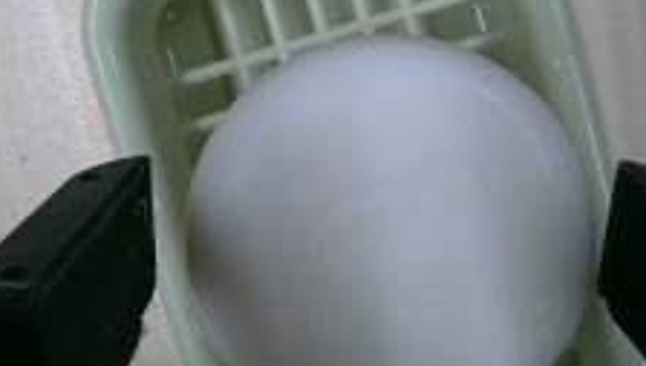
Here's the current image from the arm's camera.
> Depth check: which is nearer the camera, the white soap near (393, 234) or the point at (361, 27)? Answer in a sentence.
Pretty sure it's the white soap near (393, 234).
